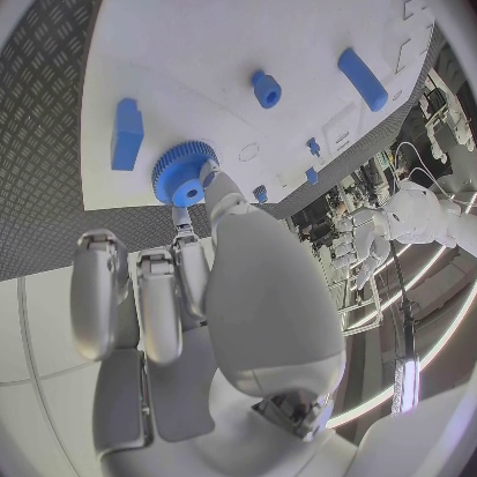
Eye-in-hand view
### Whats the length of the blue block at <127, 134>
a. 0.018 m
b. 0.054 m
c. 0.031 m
c

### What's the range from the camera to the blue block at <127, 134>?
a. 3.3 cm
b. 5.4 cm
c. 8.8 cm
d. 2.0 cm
b

